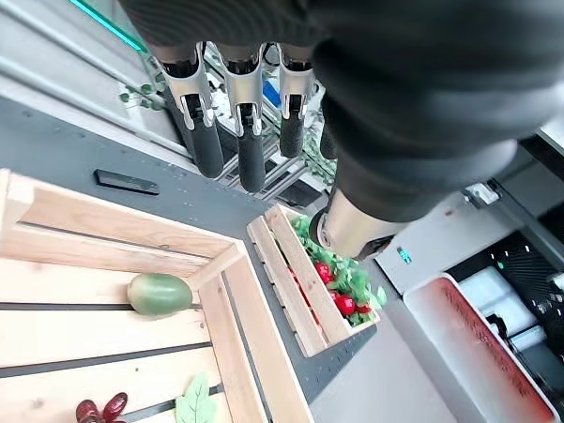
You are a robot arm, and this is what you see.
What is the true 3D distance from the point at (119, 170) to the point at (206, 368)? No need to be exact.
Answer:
approx. 38 cm
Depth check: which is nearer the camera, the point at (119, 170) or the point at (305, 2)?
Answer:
the point at (305, 2)
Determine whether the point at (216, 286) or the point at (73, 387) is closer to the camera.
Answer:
the point at (73, 387)
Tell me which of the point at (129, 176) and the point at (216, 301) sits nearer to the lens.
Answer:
the point at (216, 301)
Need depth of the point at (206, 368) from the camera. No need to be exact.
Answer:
approx. 40 cm
